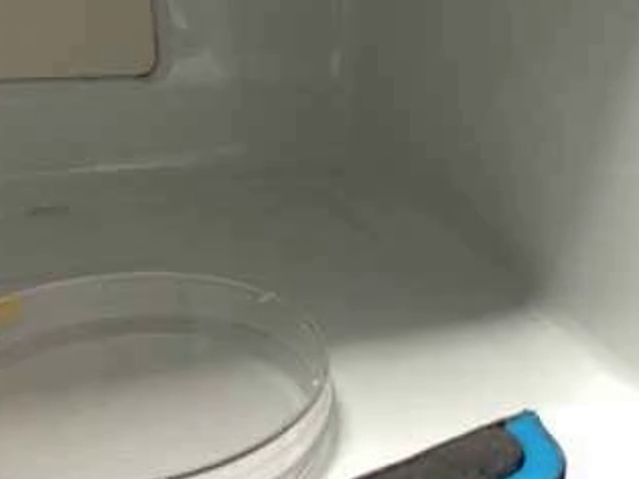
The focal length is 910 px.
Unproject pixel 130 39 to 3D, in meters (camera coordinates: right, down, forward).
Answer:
(-0.077, -0.082, 0.401)

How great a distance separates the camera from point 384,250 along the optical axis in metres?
0.339

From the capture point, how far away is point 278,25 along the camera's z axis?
41.7 cm

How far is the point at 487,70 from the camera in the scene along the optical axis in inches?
12.25

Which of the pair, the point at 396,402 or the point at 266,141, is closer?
the point at 396,402

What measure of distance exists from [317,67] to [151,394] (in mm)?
227

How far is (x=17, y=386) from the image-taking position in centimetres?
24.2

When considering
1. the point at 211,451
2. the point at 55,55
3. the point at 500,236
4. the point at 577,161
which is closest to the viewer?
the point at 211,451

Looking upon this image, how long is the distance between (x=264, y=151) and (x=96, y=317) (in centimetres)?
18.5

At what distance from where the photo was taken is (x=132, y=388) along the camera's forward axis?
9.54 inches

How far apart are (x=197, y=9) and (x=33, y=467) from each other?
0.795 ft

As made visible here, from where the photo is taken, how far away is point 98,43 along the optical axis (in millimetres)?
398

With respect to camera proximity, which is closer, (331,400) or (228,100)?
(331,400)

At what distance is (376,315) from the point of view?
0.954 feet

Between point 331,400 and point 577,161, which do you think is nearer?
point 331,400

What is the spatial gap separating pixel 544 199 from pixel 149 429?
13.9 cm

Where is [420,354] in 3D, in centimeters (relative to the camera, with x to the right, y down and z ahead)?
(3.0, 3.4, 26.6)

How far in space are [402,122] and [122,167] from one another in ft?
0.413

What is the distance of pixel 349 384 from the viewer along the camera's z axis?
25.0 centimetres

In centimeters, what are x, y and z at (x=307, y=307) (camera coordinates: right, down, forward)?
(-0.4, 2.2, 29.6)

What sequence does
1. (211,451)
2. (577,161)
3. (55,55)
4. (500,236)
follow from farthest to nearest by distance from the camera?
1. (55,55)
2. (500,236)
3. (577,161)
4. (211,451)

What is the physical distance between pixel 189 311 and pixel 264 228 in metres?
0.100

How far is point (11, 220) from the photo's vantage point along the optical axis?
36.8 centimetres
